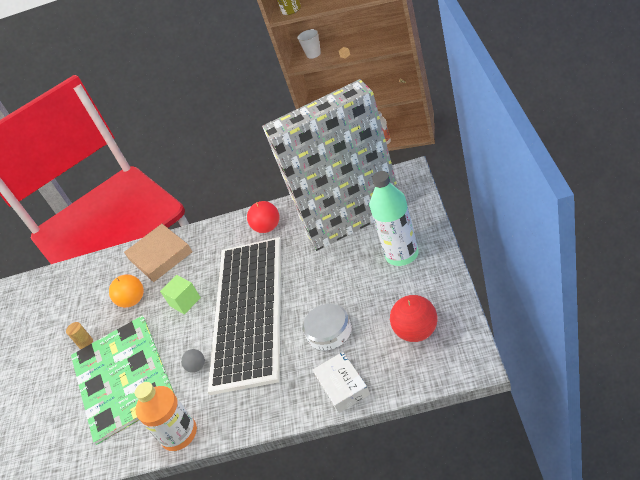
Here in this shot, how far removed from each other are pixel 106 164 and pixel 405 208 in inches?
100.56

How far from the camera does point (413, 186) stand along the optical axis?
4.863ft

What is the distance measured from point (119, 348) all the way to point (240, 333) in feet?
0.847

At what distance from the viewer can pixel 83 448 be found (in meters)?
1.234

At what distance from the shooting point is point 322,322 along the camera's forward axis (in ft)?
4.071

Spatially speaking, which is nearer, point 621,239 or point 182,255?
point 182,255

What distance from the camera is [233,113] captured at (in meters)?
3.484

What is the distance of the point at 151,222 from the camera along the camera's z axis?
7.408 feet

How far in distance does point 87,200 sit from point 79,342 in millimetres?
1162

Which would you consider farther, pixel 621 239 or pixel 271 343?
pixel 621 239

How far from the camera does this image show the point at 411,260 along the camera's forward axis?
4.360 feet

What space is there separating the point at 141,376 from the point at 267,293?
282 mm

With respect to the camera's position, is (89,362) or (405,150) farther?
(405,150)

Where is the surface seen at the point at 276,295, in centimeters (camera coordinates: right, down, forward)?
(-8.4, 10.8, 134.8)

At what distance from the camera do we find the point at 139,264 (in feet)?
4.943

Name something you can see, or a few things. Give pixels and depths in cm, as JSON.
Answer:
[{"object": "box", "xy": [158, 252], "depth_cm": 151.8}, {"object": "cylinder", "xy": [79, 335], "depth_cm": 138.4}]

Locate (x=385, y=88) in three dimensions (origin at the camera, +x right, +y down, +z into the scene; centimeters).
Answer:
(26.9, -62.1, 284.7)

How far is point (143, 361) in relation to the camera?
1326 mm
